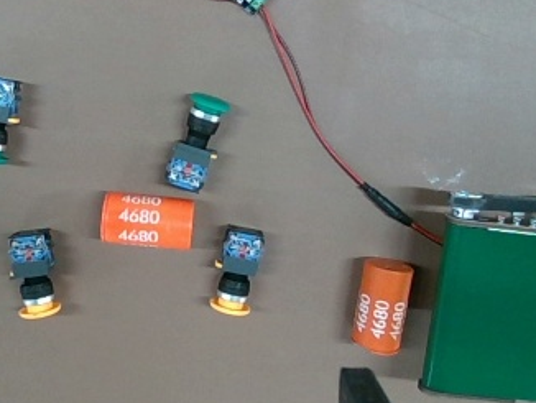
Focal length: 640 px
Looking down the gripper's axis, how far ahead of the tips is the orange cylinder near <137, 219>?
About 398mm
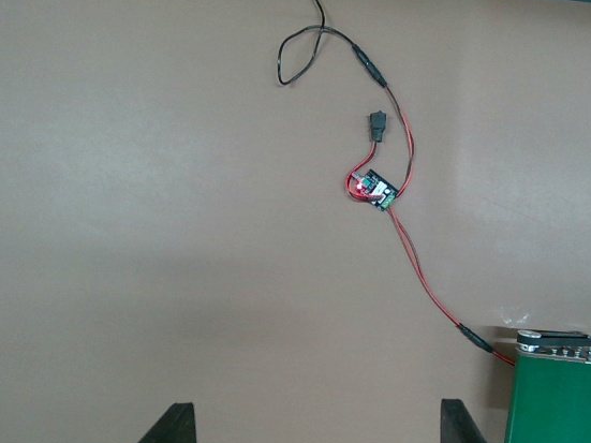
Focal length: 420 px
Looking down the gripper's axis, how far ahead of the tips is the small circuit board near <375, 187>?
About 399mm
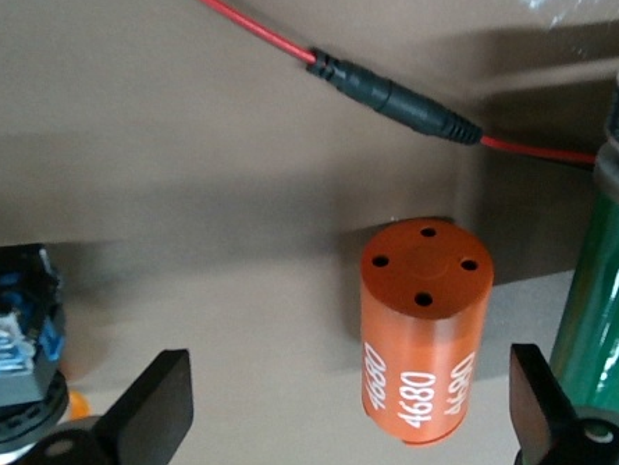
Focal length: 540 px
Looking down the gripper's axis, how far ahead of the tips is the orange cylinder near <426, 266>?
About 18mm
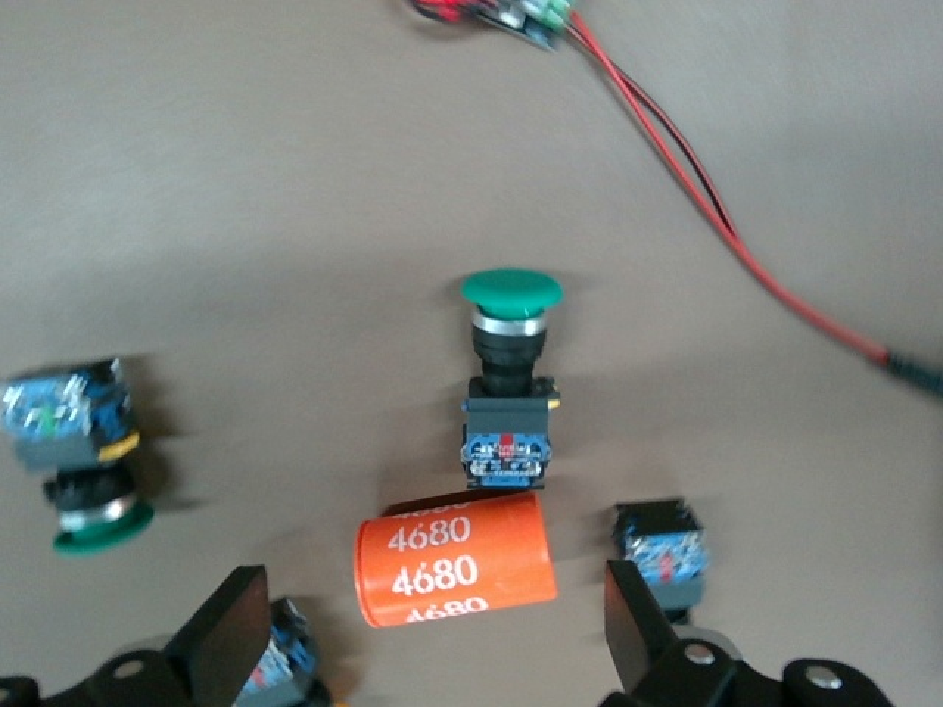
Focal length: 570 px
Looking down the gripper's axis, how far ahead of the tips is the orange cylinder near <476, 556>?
About 67mm
